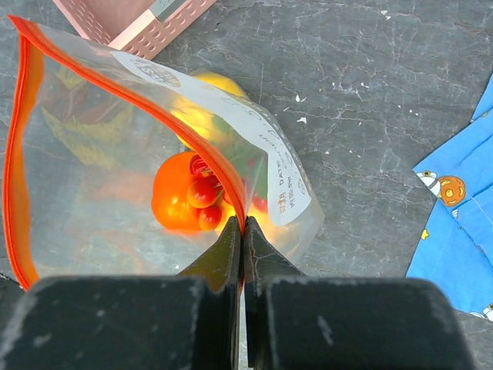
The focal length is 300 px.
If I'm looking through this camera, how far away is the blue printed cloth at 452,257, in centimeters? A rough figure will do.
Close to 34 cm.
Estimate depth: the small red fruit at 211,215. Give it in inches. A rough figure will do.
About 10 in.
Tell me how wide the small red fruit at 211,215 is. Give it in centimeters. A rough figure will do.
Probably around 2 cm.
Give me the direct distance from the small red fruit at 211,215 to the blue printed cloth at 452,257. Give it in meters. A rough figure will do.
0.28 m
